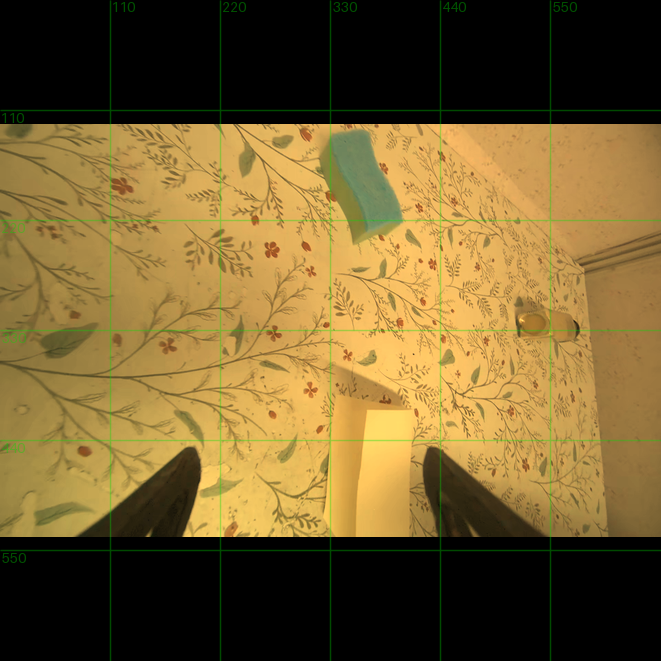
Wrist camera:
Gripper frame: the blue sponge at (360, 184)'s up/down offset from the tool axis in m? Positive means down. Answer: -0.106
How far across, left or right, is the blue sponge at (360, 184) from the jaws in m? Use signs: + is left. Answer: -0.059
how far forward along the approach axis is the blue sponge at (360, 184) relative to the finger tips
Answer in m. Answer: 0.233
